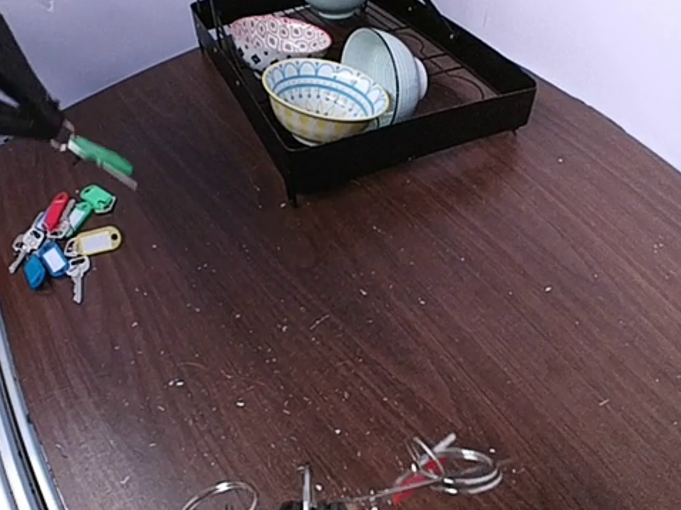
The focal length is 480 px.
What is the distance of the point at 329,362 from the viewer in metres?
0.35

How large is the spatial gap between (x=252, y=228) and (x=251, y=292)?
2.78 inches

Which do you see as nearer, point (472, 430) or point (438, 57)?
point (472, 430)

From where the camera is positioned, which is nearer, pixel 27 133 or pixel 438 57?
pixel 27 133

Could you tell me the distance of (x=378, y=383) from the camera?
34.2cm

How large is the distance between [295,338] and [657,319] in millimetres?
318

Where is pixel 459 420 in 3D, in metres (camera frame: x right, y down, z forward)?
(0.085, 0.116, 0.322)

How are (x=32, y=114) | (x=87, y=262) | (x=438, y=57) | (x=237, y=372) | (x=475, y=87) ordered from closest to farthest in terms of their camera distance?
(x=32, y=114)
(x=237, y=372)
(x=87, y=262)
(x=475, y=87)
(x=438, y=57)

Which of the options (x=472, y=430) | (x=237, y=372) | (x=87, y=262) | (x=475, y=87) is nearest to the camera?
(x=472, y=430)

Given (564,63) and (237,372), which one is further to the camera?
(564,63)

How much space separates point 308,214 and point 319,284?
79mm

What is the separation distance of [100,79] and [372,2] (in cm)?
43.6

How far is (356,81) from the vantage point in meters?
0.48

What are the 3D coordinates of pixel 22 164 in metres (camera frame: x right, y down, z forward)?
(-0.399, -0.117, 0.511)

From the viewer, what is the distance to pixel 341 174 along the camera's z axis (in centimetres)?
42.5

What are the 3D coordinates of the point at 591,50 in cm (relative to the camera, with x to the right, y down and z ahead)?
(32.1, -25.7, 52.1)

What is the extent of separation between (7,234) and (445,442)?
1.562ft

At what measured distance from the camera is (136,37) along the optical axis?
636mm

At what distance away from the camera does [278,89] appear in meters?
0.46

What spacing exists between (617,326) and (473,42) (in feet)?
1.19

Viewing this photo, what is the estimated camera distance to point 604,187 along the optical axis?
1.530 feet

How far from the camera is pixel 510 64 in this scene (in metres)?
0.49

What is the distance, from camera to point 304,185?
41.5 cm
